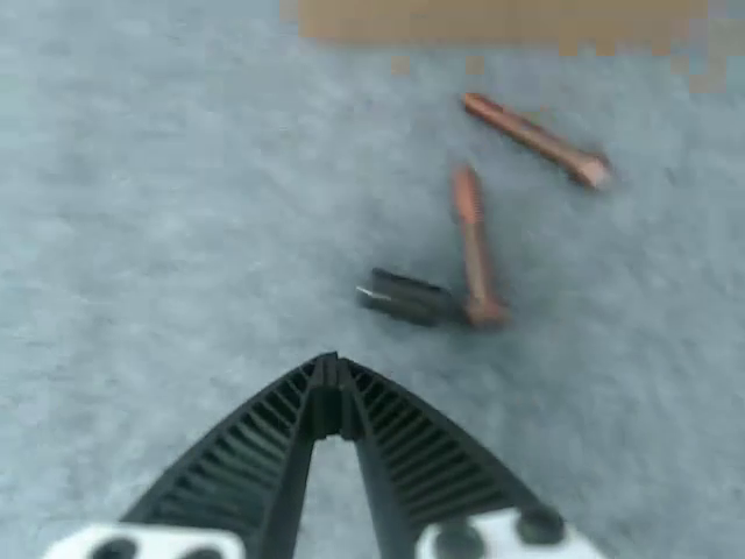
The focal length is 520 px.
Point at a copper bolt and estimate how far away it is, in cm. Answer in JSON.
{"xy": [588, 168], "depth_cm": 22.9}
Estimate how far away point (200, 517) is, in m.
0.080
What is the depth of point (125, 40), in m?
0.271
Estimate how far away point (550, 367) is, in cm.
22.5
